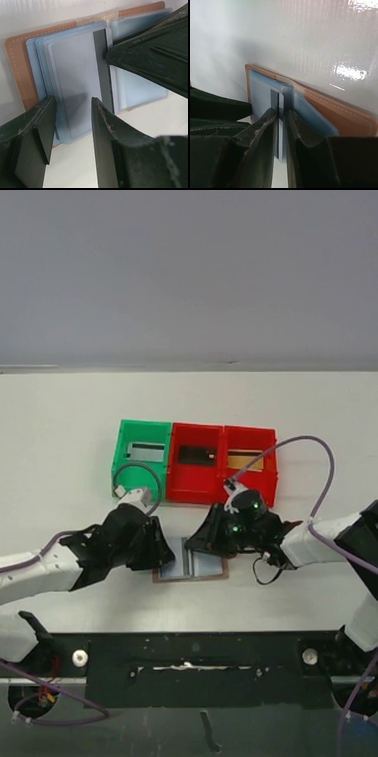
camera to the dark credit card at column 101, row 72 distance pls
Options: 28.1cm | 16.7cm

16.7cm

how much do we shift the wrist sideways to center the fingers on the dark credit card at column 101, row 72
Options: right: 2.6cm | left: 2.6cm

right: 2.6cm

